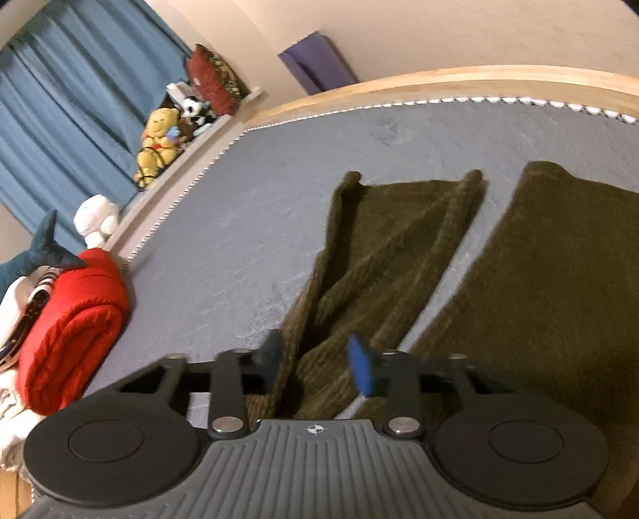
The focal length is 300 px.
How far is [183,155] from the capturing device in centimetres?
123.2

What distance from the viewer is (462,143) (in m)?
0.395

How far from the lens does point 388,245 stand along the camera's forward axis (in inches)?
13.19

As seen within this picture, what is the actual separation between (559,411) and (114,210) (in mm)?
1660

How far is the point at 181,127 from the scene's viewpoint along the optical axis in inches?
51.42

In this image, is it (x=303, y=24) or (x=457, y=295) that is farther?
(x=303, y=24)

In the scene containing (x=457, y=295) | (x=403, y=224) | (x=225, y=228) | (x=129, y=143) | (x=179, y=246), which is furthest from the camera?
(x=129, y=143)

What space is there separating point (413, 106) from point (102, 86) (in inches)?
76.95

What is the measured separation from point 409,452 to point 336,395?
0.199m

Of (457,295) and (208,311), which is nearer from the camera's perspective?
(457,295)

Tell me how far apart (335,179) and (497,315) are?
40.6 cm

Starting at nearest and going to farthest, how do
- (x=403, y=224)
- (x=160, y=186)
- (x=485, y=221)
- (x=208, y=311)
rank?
(x=485, y=221)
(x=403, y=224)
(x=208, y=311)
(x=160, y=186)

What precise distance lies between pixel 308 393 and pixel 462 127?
45.1 centimetres

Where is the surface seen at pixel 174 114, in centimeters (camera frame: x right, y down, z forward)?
(-75.3, -80.3, 126.9)

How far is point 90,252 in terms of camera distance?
0.980 metres

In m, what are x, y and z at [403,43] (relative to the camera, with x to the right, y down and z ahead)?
(0.287, -0.779, 0.784)

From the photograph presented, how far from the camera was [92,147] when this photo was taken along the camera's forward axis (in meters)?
1.417

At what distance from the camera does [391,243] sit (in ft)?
1.099

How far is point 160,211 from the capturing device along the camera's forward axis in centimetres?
125.3

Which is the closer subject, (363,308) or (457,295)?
(457,295)

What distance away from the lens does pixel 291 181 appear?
65.7 centimetres

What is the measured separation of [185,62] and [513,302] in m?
2.156

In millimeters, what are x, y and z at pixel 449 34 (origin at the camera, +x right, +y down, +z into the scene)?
(396, -720, 640)
